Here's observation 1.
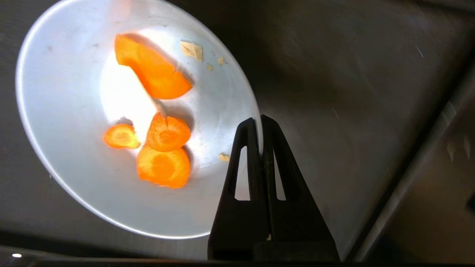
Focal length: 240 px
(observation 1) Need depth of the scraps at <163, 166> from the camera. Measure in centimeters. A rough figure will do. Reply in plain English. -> Close to 16 cm.
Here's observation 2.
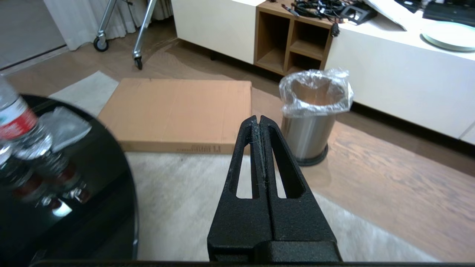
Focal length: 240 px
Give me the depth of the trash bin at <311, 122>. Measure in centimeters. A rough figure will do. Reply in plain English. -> It's roughly 84 cm from the lens.
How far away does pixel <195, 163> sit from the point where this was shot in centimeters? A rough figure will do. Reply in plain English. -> Roughly 102 cm.
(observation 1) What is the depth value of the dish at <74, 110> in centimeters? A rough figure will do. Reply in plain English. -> That's 14 cm.
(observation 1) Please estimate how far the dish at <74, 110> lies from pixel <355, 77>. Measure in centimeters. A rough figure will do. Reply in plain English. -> About 17 cm, straight-line.
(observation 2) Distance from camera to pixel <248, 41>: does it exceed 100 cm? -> yes
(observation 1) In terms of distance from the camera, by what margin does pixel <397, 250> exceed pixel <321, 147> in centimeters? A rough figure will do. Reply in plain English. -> Around 3 cm, I think.
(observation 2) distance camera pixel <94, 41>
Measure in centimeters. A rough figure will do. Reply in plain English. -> Estimated at 165 cm.
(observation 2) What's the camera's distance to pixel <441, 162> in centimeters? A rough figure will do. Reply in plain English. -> Around 101 cm.
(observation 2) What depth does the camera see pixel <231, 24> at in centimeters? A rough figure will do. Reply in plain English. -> Its depth is about 127 cm.
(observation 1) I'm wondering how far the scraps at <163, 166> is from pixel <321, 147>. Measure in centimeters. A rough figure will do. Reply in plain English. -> Best guess: 11 cm.
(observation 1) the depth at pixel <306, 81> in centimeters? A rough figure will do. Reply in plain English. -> The camera is 15 cm from pixel <306, 81>.
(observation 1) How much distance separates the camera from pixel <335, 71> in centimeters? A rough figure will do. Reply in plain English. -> Its depth is about 14 cm.
